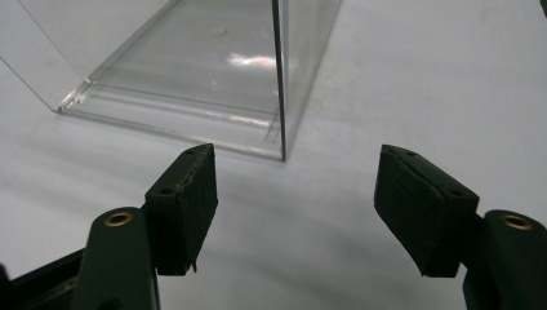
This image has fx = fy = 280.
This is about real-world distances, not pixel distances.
Kindly provide the distance between the point at x=54, y=169 and the point at x=21, y=34.
approx. 3.0 inches
Give a pixel on the box, and its distance along the optical axis in inches.
x=195, y=78, 7.7 inches
